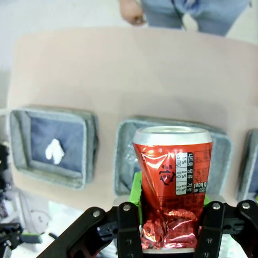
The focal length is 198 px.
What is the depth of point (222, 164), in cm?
49.9
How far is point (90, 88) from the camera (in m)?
0.551
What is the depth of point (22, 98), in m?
0.590
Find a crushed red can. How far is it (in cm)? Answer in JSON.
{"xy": [172, 185], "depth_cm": 10.5}
